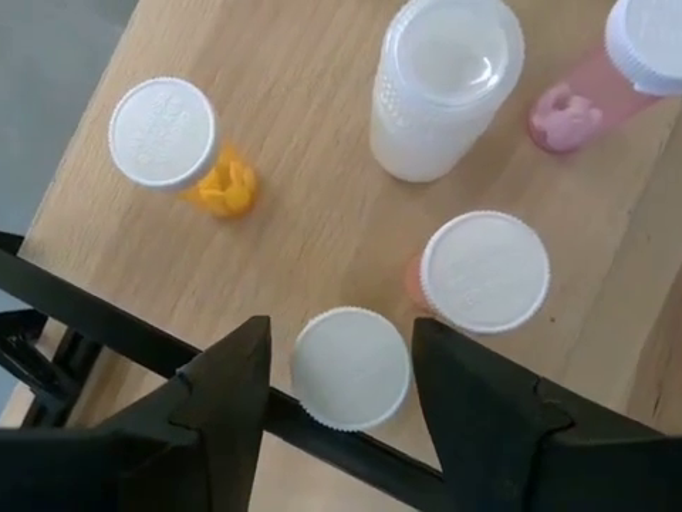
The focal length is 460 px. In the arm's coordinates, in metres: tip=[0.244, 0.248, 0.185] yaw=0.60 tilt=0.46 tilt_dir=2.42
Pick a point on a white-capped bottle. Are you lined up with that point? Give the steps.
White-capped bottle: pixel (347, 366)
Where the gripper would land: (350, 340)
Offset right in the picture ≈ -0.001 m
Offset up in the picture ≈ -0.004 m
Picture right, in the arm's axes = (cos(yaw), sin(yaw)) = (cos(0.60), sin(0.60)) = (0.825, 0.565)
Picture up, in the arm's axes = (-sin(yaw), cos(yaw)) = (-0.565, 0.825)
Move = offset right × picture right + offset up × picture up = -0.001 × (0.825, 0.565) + (-0.004) × (-0.565, 0.825) = (0.001, -0.004) m
Target = tip + move = (0.244, 0.248) + (0.001, -0.004) = (0.245, 0.244) m
Length of the move = √(0.001² + (-0.004)²) = 0.004 m
Lined up (within 0.02 m)? 0.004 < 0.02, so yes
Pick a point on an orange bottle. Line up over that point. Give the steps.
Orange bottle: pixel (176, 140)
Where the gripper would land: (350, 340)
Offset right in the picture ≈ -0.040 m
Offset up in the picture ≈ 0.048 m
Picture right, in the arm's axes = (cos(yaw), sin(yaw)) = (cos(0.60), sin(0.60)) = (0.825, 0.565)
Picture up, in the arm's axes = (-sin(yaw), cos(yaw)) = (-0.565, 0.825)
Move = offset right × picture right + offset up × picture up = -0.040 × (0.825, 0.565) + 0.048 × (-0.565, 0.825) = (-0.060, 0.017) m
Target = tip + move = (0.244, 0.248) + (-0.060, 0.017) = (0.184, 0.265) m
Length of the move = √((-0.060)² + 0.017²) = 0.062 m
Lined up to begin with (within 0.02 m)? 0.062 ≥ 0.02, so no
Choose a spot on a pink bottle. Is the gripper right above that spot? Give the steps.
Pink bottle: pixel (601, 94)
Where the gripper would land: (350, 340)
Offset right in the picture ≈ 0.068 m
Offset up in the picture ≈ 0.064 m
Picture right, in the arm's axes = (cos(yaw), sin(yaw)) = (cos(0.60), sin(0.60)) = (0.825, 0.565)
Picture up, in the arm's axes = (-sin(yaw), cos(yaw)) = (-0.565, 0.825)
Move = offset right × picture right + offset up × picture up = 0.068 × (0.825, 0.565) + 0.064 × (-0.565, 0.825) = (0.020, 0.091) m
Target = tip + move = (0.244, 0.248) + (0.020, 0.091) = (0.264, 0.339) m
Length of the move = √(0.020² + 0.091²) = 0.093 m
Lined up (within 0.02 m)? 0.093 ≥ 0.02, so no
